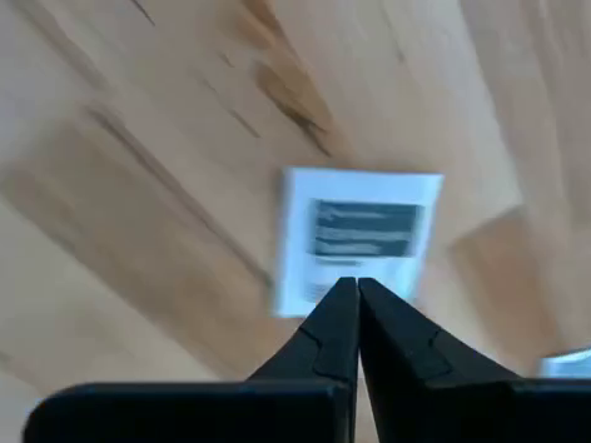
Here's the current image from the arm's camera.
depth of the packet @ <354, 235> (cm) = 13.6
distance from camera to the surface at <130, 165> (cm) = 11.6
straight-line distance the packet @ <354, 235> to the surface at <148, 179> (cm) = 6.7
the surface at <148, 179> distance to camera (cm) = 11.9
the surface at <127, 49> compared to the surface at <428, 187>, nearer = surface at <127, 49>
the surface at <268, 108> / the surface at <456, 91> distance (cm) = 5.7
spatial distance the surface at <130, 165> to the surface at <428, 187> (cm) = 9.2
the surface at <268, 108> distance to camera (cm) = 11.5
